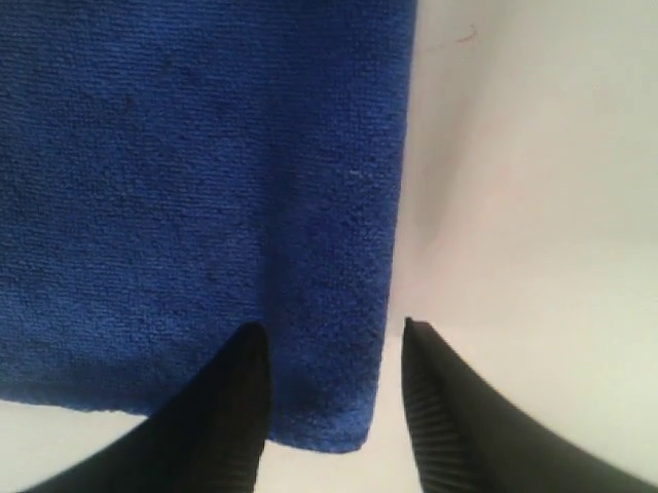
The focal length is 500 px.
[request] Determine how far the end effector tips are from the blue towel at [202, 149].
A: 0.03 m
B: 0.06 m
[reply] B
